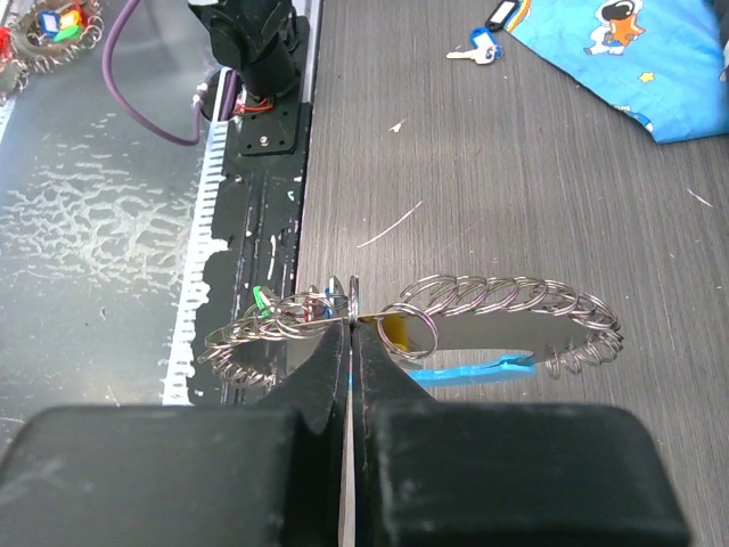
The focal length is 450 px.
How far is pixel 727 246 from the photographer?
0.376m

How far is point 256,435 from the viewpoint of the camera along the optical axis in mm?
33

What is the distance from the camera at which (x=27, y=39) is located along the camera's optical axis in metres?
0.666

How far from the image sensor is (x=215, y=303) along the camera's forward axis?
46.8 cm

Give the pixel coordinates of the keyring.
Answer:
(502, 298)

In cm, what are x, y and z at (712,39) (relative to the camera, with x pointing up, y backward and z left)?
(22.6, -41.9, -33.4)

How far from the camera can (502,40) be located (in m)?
0.494

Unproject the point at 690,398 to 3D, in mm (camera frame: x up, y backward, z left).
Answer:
(-94, -348, -261)

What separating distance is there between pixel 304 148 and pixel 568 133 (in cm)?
27.8

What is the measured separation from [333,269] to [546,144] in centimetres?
24.7

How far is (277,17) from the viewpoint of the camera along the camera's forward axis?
0.434 metres

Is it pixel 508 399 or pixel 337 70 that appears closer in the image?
pixel 508 399

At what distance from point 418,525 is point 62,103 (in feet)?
2.545

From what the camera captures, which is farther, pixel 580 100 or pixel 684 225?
pixel 580 100

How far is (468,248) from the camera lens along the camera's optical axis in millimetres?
428

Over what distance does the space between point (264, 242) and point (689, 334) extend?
15.69 inches

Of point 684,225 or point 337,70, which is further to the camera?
point 337,70

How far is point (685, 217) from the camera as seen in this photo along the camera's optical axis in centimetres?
39.1
